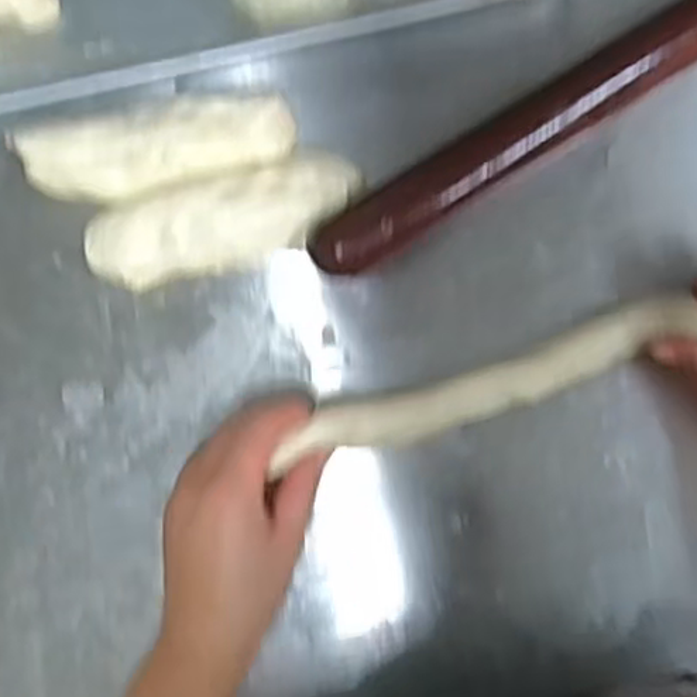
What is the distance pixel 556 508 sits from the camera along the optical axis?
524 millimetres

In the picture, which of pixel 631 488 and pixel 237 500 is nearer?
pixel 237 500

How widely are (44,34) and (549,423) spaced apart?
380 millimetres

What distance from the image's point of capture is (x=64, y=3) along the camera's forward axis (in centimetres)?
56.7

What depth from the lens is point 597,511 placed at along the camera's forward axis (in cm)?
52.0

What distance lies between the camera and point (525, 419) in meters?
0.528

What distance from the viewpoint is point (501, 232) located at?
54.3 cm

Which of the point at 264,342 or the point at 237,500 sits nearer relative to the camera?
the point at 237,500

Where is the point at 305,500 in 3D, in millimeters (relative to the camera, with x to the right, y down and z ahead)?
(-21, 80, 483)

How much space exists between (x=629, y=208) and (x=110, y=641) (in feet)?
1.296

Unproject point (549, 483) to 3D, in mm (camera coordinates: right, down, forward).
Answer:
(120, 80, 526)

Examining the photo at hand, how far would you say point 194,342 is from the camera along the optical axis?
549 mm

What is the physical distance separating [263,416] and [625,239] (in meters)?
0.247

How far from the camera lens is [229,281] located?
0.551 metres

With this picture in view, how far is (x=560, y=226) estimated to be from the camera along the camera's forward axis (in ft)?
1.789

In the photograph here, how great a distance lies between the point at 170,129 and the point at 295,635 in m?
0.296

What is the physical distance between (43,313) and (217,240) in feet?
0.370

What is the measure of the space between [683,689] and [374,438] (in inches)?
12.30

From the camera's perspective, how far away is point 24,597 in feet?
1.759

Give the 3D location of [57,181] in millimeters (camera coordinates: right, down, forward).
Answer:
(-164, -96, 543)
